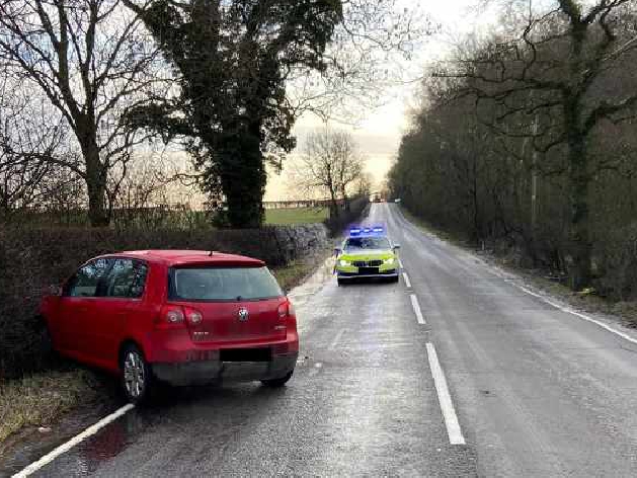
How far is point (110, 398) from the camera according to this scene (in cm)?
737

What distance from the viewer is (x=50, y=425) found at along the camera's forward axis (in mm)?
6393

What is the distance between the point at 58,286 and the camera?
921 centimetres

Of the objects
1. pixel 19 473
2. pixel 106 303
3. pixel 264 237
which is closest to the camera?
pixel 19 473

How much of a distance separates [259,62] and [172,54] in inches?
77.3

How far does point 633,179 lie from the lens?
23342mm

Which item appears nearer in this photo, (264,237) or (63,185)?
(63,185)

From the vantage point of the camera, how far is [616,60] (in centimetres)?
1856

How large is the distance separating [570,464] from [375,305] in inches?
434

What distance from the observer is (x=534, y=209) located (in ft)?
98.2

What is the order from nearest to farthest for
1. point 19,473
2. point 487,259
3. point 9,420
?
point 19,473 → point 9,420 → point 487,259

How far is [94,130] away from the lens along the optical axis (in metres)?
14.6

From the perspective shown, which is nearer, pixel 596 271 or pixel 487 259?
pixel 596 271

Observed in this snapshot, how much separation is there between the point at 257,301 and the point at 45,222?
6778 millimetres

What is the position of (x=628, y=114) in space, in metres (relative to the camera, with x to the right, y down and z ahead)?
(10.72, -4.29, 21.88)

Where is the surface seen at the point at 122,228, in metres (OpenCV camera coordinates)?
(-3.87, -0.21, 13.11)

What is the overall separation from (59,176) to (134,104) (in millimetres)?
2523

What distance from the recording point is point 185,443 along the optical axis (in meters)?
5.67

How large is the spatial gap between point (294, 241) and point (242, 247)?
391 inches

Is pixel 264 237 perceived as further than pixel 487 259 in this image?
No

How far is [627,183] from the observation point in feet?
80.4

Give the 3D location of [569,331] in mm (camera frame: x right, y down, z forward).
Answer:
(4582, 1693, 11606)

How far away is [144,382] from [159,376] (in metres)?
0.23
